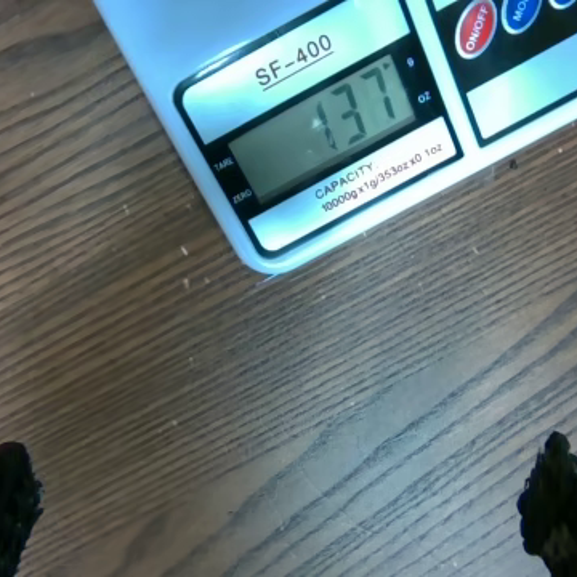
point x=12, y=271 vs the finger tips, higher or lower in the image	higher
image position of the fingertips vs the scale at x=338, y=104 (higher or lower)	lower
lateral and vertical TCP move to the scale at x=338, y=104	right by 1cm, up by 5cm
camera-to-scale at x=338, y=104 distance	15cm
